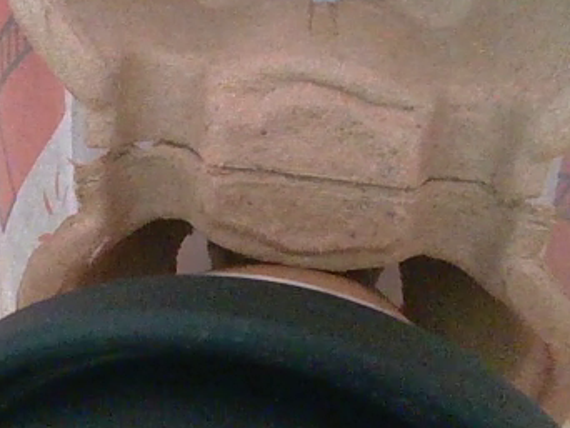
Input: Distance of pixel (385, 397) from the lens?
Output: Roughly 2.3 in.
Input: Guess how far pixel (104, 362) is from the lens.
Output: Roughly 2.4 in.
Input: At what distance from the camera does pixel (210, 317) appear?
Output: Roughly 2.4 in.
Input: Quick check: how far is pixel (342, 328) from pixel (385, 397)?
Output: Roughly 0.3 in.
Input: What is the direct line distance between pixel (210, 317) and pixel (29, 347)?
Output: Roughly 0.7 in.
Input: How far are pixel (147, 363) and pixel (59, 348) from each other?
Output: Roughly 0.3 in.
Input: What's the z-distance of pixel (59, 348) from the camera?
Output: Roughly 2.3 in.
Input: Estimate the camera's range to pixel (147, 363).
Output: Roughly 2.4 in.
